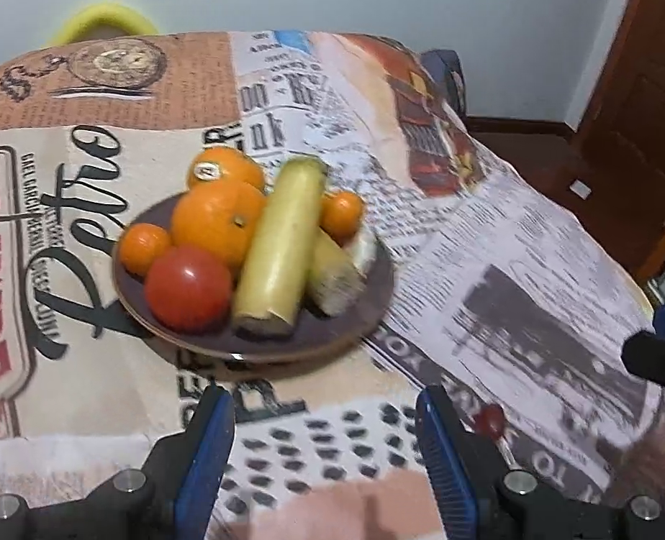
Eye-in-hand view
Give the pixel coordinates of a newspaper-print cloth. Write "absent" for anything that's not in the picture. (504,280)
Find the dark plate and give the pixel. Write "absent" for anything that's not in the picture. (371,308)
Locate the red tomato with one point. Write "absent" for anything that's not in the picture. (186,287)
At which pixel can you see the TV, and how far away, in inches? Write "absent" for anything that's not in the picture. absent
